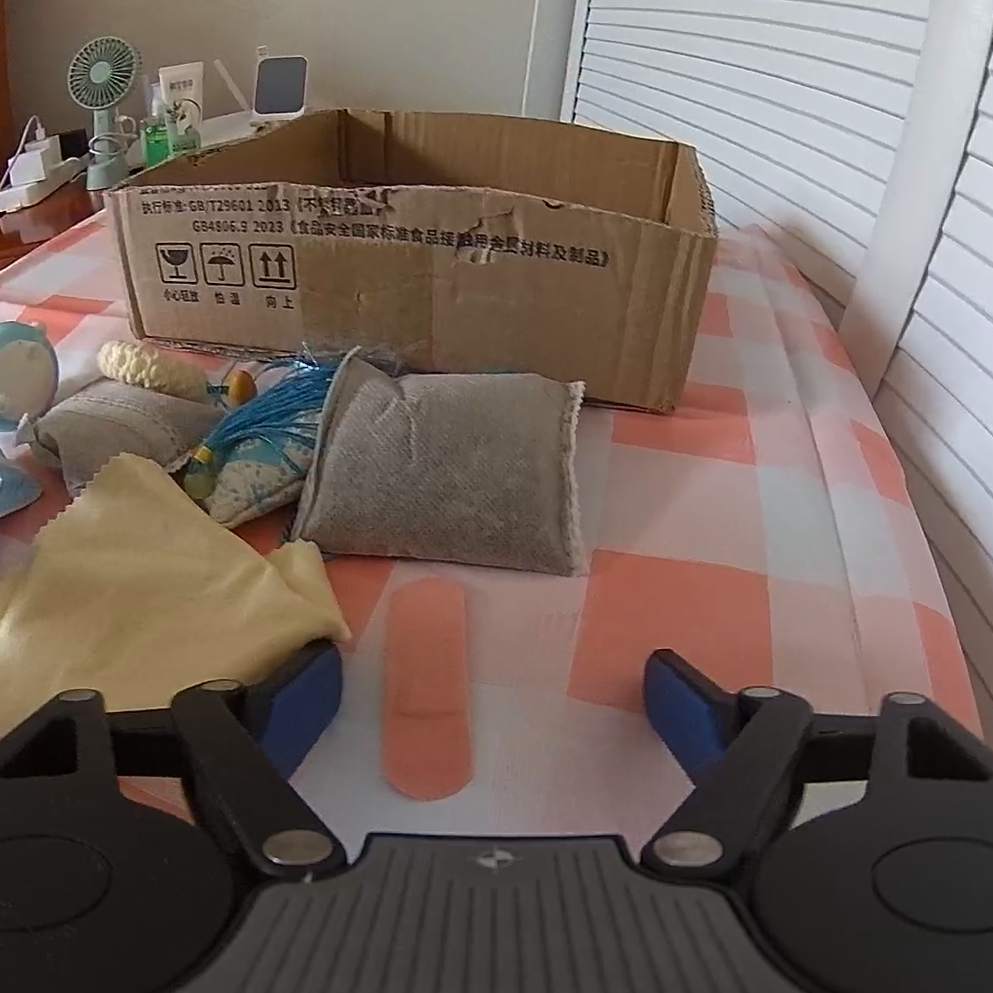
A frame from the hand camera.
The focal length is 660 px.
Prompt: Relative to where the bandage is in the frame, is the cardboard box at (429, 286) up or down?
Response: Up.

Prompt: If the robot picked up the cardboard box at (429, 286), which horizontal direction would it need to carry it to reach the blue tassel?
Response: Left.

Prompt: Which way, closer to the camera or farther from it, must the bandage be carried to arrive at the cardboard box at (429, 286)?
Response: Farther.

